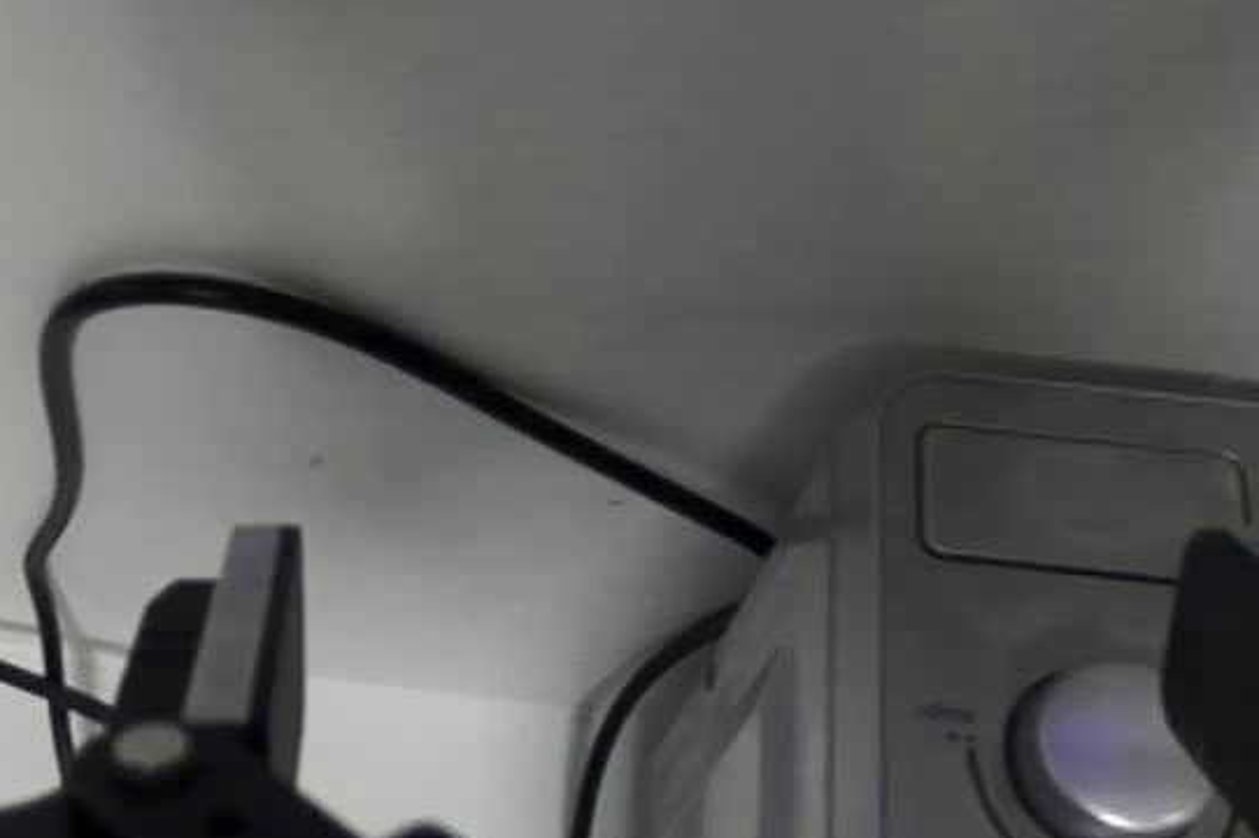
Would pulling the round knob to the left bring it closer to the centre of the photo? yes
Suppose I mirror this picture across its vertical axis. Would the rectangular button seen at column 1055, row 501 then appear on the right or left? left
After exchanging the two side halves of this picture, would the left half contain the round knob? yes
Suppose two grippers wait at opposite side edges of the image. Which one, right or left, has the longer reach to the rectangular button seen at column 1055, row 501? left
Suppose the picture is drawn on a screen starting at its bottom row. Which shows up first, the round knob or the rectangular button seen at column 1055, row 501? the round knob
